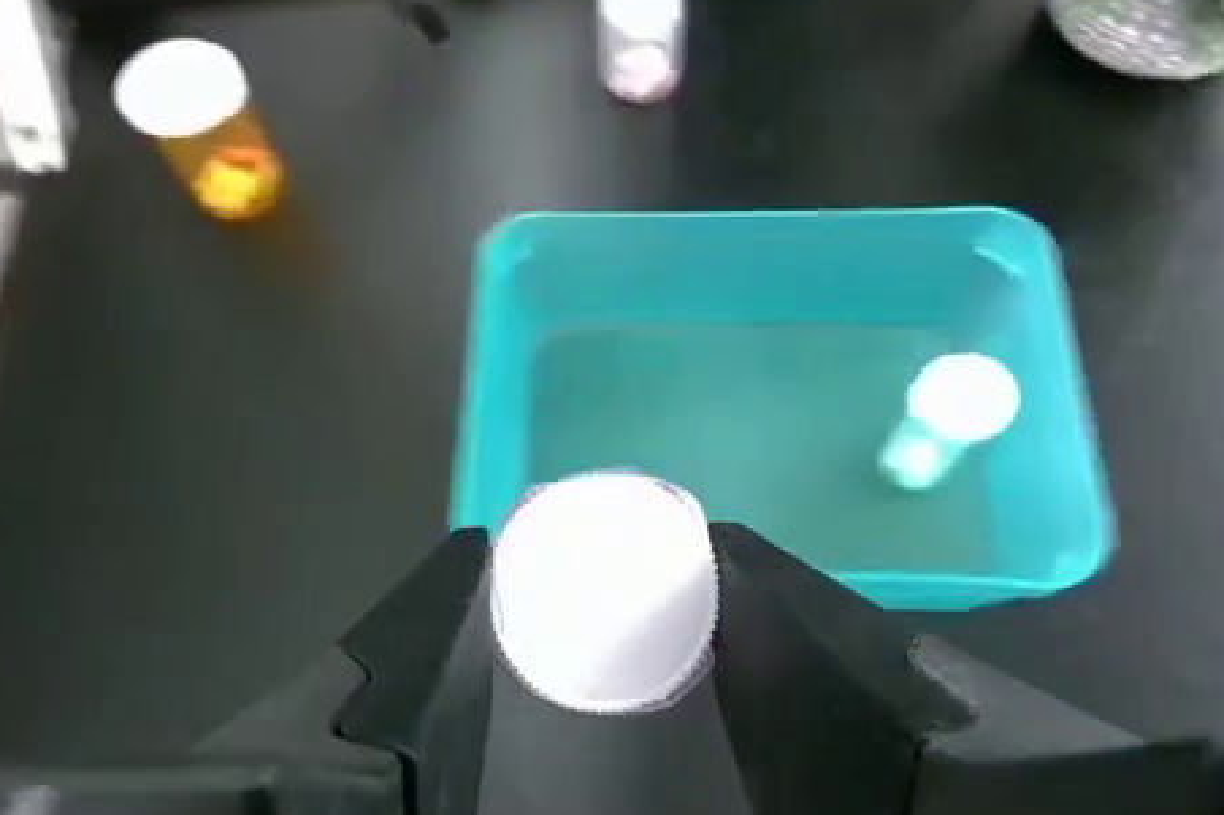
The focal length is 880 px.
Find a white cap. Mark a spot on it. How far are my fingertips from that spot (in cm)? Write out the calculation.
Where the fingertips would meet: pixel (616, 574), depth ≈ 10.9 cm
White cap: pixel (177, 79), depth ≈ 34.7 cm
Ahead = object depth - fingertip depth = 34.7 - 10.9 = 23.8 cm
Right of the fingertips ≈ -15.1 cm
Down from the fingertips ≈ -15.6 cm
Straight-line distance = sqrt(ahead^2 + right^2 + down^2) = sqrt(23.8^2 + (-15.1)^2 + (-15.6)^2) = 32.2 cm
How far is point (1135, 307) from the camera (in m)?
0.329
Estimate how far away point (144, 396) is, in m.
0.361
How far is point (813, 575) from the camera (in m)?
0.089
